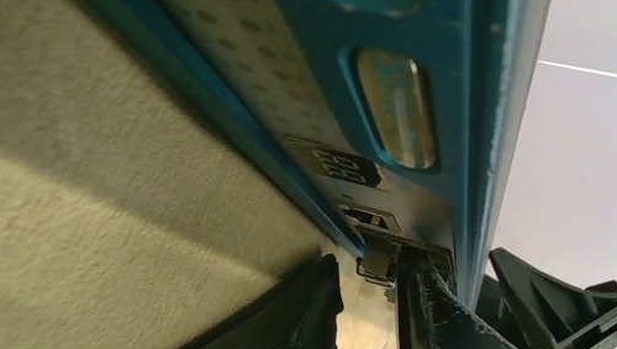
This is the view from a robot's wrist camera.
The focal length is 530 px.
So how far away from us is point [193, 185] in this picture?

roughly 0.085 m

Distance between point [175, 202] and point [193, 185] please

roughly 0.004 m

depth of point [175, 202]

roughly 0.082 m

